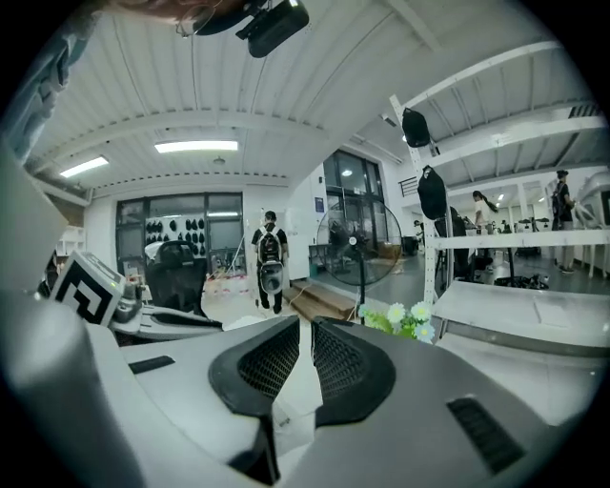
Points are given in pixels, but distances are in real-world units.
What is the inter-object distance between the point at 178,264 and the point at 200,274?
0.923ft

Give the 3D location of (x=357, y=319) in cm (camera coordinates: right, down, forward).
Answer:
(64.3, 92.5, 164.3)

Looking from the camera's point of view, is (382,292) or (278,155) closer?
(382,292)

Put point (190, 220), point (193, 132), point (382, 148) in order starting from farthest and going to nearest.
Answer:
1. point (382, 148)
2. point (190, 220)
3. point (193, 132)

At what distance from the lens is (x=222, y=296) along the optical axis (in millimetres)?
2696

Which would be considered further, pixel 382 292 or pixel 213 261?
pixel 213 261

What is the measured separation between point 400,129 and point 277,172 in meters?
4.743

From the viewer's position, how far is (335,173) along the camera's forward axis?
4.650 metres

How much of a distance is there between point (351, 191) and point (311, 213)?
2116mm

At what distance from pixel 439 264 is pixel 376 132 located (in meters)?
4.977

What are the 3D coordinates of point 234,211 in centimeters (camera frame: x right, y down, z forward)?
(-179.9, -87.9, 335.6)

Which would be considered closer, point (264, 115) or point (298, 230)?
point (264, 115)

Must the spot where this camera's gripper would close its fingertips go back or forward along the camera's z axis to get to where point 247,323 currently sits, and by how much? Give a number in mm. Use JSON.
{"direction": "forward", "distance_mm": 433}

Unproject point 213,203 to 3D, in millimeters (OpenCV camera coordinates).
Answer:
(-2321, -1058, 3143)

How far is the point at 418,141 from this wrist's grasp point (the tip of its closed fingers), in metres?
0.960

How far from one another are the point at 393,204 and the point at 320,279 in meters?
4.903

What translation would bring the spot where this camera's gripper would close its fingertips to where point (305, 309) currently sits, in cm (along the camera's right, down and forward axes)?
(-1.0, 88.4, 193.1)

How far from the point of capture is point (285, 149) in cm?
235.8

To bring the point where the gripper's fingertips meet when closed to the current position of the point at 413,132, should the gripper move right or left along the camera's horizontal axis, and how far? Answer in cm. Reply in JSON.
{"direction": "right", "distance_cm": 57.0}

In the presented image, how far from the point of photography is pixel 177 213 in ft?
9.147

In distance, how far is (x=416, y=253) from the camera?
4962 mm

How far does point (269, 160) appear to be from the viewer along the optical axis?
105.00 inches

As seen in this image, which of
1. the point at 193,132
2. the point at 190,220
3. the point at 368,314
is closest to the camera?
the point at 368,314

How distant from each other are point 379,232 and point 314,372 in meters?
1.136

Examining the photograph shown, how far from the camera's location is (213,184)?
2.834 metres

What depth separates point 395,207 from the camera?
5.555 meters

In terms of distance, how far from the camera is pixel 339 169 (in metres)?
4.758
